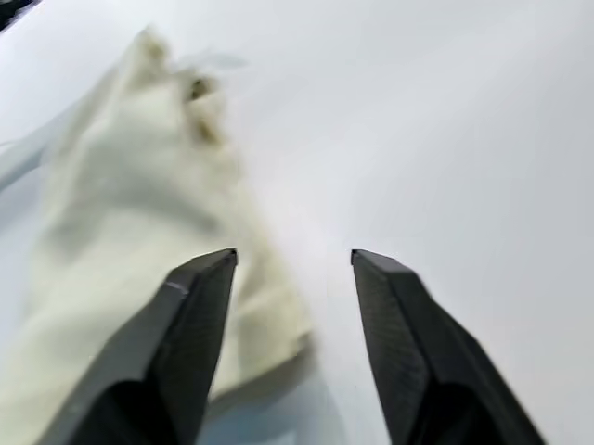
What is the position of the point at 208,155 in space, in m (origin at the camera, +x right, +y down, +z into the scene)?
(-0.060, -0.056, 0.191)

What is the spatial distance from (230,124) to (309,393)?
17.6 cm

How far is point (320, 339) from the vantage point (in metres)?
0.118

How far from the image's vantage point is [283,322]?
12.5cm

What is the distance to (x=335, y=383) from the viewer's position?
0.110m

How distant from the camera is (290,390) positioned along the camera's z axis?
0.112 meters

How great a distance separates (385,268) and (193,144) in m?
0.169

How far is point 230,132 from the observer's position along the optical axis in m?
0.197

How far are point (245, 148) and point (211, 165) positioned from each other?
0.025 metres

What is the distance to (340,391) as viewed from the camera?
0.357 feet

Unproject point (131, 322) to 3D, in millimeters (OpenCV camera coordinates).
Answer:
(-35, 18, 61)

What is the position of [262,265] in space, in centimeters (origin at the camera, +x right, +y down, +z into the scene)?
(-1.7, 1.4, 14.2)

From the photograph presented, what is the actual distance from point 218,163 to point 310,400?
0.480 ft

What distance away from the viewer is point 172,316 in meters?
0.060

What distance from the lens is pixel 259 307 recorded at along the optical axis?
0.429 ft

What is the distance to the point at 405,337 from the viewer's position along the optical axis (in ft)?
0.202

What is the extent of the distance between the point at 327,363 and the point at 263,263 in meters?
0.056
